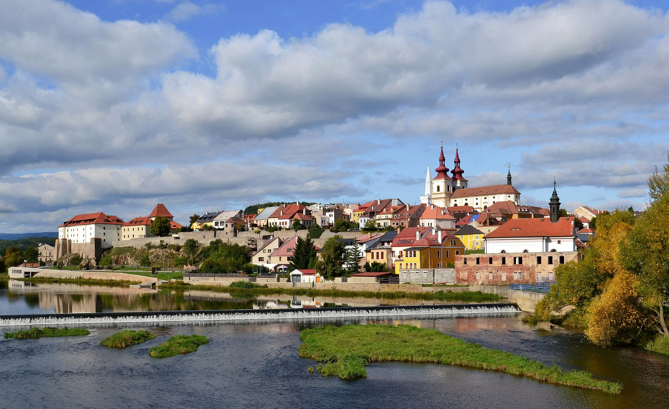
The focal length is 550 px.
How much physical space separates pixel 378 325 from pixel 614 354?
13421 millimetres

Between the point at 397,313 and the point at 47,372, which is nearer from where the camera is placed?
the point at 47,372

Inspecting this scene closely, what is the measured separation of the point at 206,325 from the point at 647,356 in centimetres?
2511

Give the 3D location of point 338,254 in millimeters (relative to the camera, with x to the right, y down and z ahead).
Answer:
(458, 5591, 61406)

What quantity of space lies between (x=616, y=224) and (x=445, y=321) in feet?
41.4

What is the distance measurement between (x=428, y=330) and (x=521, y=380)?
10.0m

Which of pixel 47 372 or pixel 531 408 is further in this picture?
pixel 47 372

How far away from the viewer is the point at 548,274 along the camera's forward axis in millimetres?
48906

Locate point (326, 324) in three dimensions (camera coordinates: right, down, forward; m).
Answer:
(-0.53, 7.84, 35.94)

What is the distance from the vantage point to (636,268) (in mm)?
25109

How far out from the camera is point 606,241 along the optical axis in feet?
100

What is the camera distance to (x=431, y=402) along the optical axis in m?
19.2

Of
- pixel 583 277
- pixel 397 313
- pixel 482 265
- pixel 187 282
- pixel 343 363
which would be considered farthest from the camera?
pixel 187 282

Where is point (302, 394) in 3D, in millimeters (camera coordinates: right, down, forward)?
(-1161, 6974, 20156)

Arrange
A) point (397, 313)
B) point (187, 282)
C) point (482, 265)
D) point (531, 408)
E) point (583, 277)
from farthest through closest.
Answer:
1. point (187, 282)
2. point (482, 265)
3. point (397, 313)
4. point (583, 277)
5. point (531, 408)

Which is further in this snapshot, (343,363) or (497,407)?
(343,363)

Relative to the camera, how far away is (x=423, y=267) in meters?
56.8

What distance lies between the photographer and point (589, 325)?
26641 millimetres

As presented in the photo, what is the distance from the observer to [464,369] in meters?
23.5

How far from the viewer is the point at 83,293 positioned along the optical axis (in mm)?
63844

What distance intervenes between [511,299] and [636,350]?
18704 millimetres

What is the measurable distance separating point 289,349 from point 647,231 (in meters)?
17.7

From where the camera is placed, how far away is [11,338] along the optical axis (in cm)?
3131
